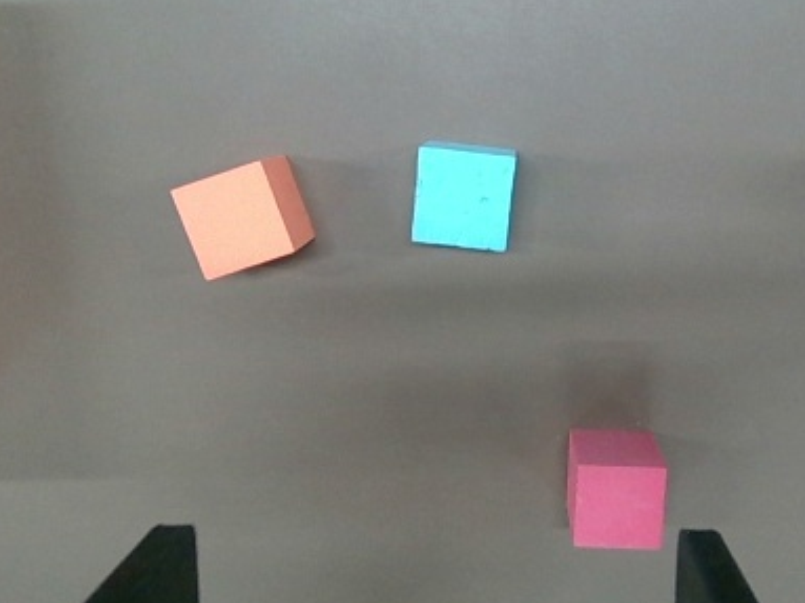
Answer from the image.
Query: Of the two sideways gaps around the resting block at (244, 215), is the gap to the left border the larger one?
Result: No
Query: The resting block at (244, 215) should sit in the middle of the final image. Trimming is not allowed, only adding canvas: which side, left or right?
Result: Left
